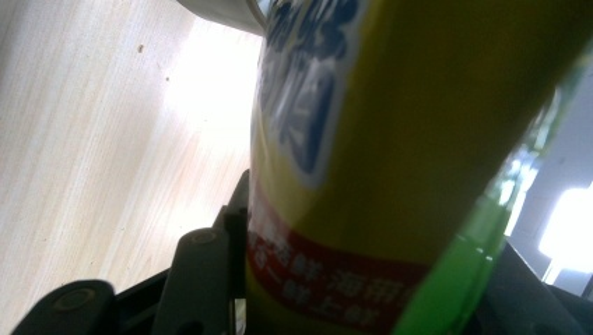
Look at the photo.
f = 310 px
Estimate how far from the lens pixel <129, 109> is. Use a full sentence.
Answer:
The distance from the camera to pixel <129, 109> is 20.7 cm.
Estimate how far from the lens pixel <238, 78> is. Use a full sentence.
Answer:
The distance from the camera to pixel <238, 78> is 32.6 cm.
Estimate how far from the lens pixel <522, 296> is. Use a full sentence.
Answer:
The distance from the camera to pixel <522, 296> is 6.2 cm.
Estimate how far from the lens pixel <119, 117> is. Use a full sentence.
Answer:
The distance from the camera to pixel <119, 117> is 20.2 cm.
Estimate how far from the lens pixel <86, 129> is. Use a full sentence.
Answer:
The distance from the camera to pixel <86, 129> is 18.1 cm.
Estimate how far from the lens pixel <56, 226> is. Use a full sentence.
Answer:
The distance from the camera to pixel <56, 226> is 18.4 cm.
